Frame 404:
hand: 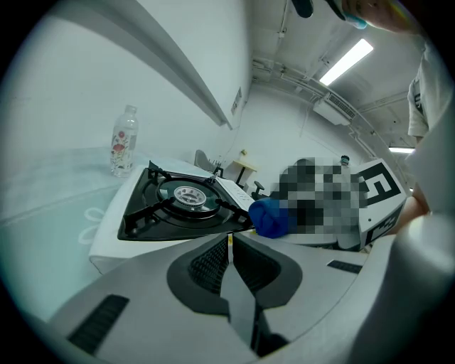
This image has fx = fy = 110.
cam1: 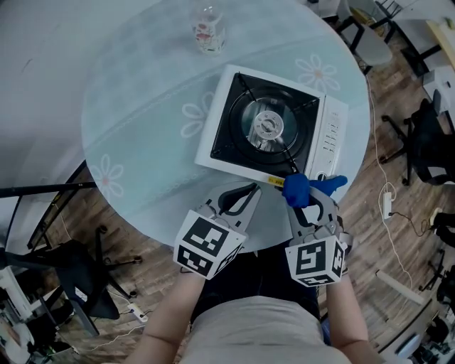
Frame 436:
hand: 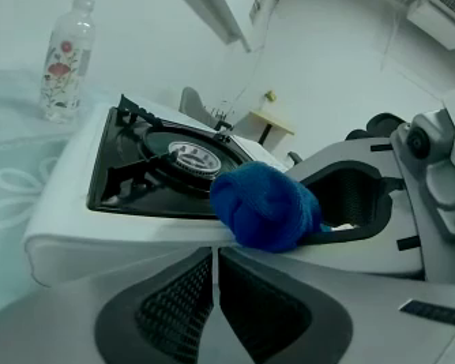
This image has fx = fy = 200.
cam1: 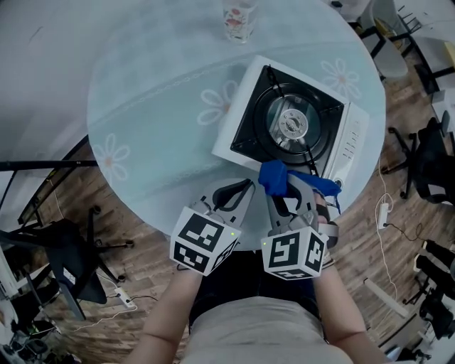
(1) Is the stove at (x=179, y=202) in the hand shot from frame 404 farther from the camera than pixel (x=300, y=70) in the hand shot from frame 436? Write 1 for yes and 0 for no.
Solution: 0
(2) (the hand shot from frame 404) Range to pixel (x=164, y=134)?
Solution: 87 centimeters
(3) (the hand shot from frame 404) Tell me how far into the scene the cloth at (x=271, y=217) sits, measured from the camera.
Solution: 13 centimeters
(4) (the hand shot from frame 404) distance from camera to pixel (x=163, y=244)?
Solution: 10 centimeters
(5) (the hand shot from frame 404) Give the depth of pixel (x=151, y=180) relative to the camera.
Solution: 20 centimeters
